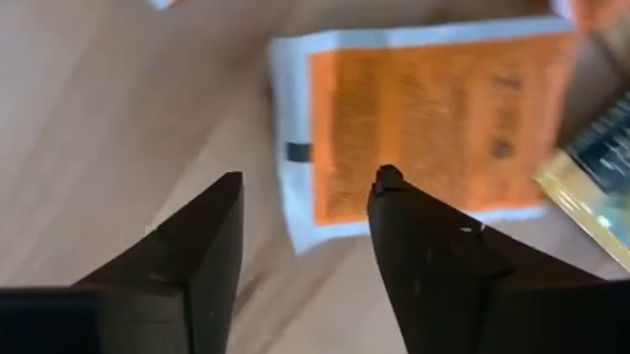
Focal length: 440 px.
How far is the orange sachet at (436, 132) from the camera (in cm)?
12.1
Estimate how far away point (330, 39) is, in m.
0.119
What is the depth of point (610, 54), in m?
0.122
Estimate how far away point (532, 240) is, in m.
0.139
